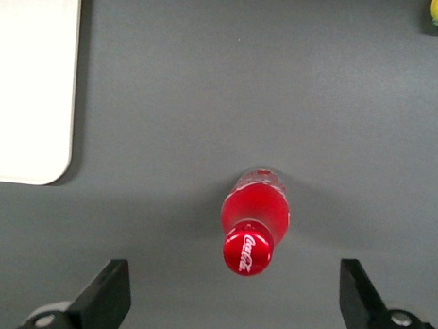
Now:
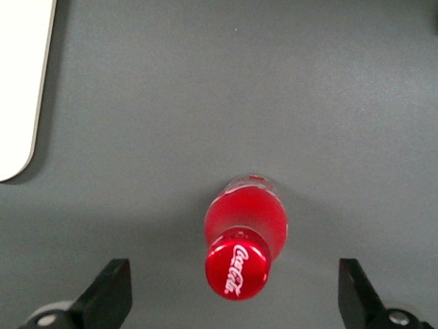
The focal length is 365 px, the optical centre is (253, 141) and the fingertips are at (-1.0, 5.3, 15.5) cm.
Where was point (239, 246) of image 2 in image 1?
[248, 235]
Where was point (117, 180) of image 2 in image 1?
[143, 177]
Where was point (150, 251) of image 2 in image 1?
[175, 237]
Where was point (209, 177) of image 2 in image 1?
[222, 171]
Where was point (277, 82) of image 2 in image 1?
[279, 84]
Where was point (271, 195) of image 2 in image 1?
[275, 189]
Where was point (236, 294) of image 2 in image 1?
[247, 271]
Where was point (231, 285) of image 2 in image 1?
[243, 264]
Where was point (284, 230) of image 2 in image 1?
[287, 218]
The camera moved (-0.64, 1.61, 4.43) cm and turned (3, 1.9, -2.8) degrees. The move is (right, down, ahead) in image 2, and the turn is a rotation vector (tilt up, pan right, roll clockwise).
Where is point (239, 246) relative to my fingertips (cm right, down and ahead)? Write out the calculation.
Match in image 1: (248, 235)
Lens distortion: small
Corrected for the turn = (248, 235) rotated by (-3, -1.9, 2.8) degrees = (231, 255)
Shift in y = 255 - 246 = 9 px, too small to triangulate
Depth ≈ 15.2 cm
Right of the camera = (x - centre x) × depth / focal length = (239 - 253) × 15.2 / 365 = -0.6 cm
Down from the camera = (y - centre y) × depth / focal length = (246 - 141) × 15.2 / 365 = 4.4 cm
Offset = (right, down, depth) - fingertips = (-0.6, 4.4, 15.2) - (-1.0, 5.3, 15.5) = (0.4, -0.9, -0.3) cm
Between the fingers? yes
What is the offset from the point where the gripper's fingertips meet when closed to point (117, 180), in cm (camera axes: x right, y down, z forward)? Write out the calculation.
Match in image 1: (143, 177)
Lens distortion: small
Corrected for the turn = (143, 177) rotated by (-3, -1.9, 2.8) degrees = (127, 191)
Shift in y = 191 - 180 = 11 px
Pixels from centre = 191 - 141 = 50 px
Depth = (focal length × move down - pixels from centre × move ahead) / shift = (365 × 1.61 - 50 × 4.43) / 11 = (587.65 - 221.5) / 11 = 366.15 / 11 = 33.3 cm
Right of the camera = (x - centre x) × depth / focal length = (117 - 253) × 33.3 / 365 = -12.4 cm
Down from the camera = (y - centre y) × depth / focal length = (180 - 141) × 33.3 / 365 = 3.6 cm
Offset = (right, down, depth) - fingertips = (-12.4, 3.6, 33.3) - (-1.0, 5.3, 15.5) = (-11.4, -1.7, 17.8) cm
Between the fingers? no
